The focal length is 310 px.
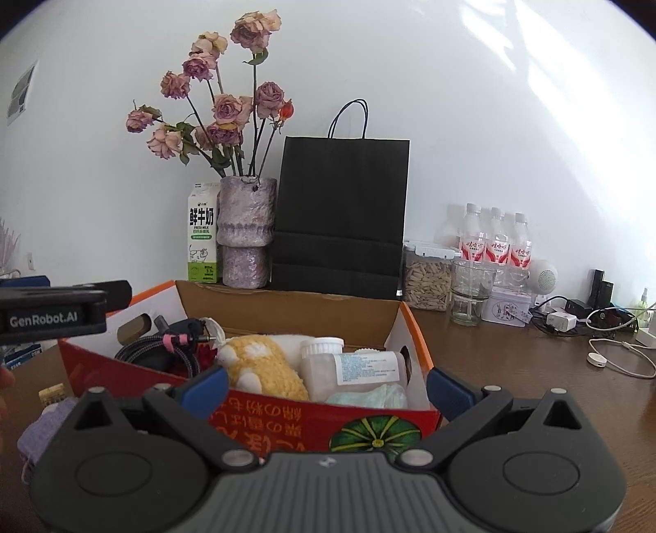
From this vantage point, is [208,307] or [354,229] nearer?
[208,307]

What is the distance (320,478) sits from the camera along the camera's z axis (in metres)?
0.050

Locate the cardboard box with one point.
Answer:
[287, 312]

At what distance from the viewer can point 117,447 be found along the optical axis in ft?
0.163

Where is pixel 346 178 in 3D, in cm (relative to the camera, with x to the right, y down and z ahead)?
(3.3, -22.2, 54.9)

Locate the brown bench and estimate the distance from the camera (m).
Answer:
(513, 369), 0.355 m

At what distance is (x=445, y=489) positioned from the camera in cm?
4.5

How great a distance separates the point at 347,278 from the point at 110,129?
3.023ft

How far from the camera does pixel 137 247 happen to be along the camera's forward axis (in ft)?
2.581

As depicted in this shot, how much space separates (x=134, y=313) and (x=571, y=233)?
0.895 meters

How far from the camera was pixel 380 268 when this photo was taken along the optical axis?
0.569 m

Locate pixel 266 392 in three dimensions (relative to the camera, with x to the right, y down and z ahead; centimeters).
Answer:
(-4.6, 7.1, 21.4)

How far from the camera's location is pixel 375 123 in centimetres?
59.4

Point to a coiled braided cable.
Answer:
(158,343)

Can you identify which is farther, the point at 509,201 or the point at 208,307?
the point at 509,201

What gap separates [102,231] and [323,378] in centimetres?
98.2

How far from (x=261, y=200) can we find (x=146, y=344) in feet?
1.365

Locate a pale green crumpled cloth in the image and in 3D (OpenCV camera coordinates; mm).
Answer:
[369,396], at (28, 68, 199)

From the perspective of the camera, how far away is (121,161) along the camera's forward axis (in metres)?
0.722

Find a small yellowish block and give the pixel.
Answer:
(51, 395)

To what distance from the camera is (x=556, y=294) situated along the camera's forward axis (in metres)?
0.614

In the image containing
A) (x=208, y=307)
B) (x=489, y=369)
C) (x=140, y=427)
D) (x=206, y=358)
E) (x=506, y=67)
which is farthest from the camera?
(x=506, y=67)

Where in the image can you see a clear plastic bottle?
[353, 367]
